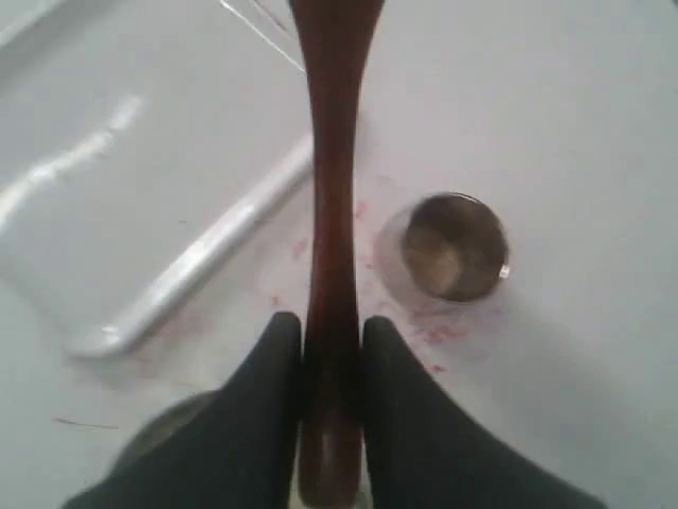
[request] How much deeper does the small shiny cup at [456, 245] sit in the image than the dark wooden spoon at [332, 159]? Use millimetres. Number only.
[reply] 241
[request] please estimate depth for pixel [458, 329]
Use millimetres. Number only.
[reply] 380
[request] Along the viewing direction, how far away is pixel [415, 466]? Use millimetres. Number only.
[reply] 64
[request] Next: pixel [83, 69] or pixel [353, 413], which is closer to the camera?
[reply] pixel [353, 413]
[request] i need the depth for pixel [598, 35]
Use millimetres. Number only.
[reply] 463
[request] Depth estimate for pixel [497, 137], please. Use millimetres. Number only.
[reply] 418
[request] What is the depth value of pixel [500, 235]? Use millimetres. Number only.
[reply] 322
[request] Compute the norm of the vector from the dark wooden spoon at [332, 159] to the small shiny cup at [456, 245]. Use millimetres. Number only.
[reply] 254
